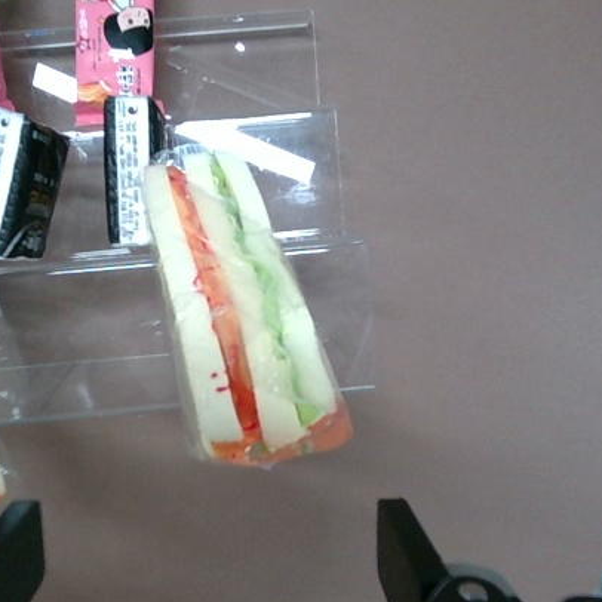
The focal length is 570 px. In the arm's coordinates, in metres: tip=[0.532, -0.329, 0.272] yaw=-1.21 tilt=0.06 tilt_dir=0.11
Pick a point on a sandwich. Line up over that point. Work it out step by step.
Sandwich: pixel (263, 401)
Spot straight below the gripper: (235, 352)
Error right in the picture ~ 0.014 m
Error up in the picture ~ 0.022 m (measured in the arm's xy plane; from this camera angle, the point appears below the landing spot)
Picture right, in the arm's axes = (cos(yaw), sin(yaw)) = (cos(-1.21), sin(-1.21)) = (0.353, -0.936)
Picture up, in the arm's axes = (-sin(yaw), cos(yaw)) = (0.936, 0.353)
Move = error right * picture right + error up * picture up = 0.014 * (0.353, -0.936) + 0.022 * (0.936, 0.353) = (0.026, -0.005) m
New position = tip + move = (0.532, -0.329) + (0.026, -0.005) = (0.558, -0.334) m
Distance to move = sqrt(0.026**2 + (-0.005)**2) = 0.026 m
Lined up already (within 0.02 m)? 0.026 >= 0.02, so no
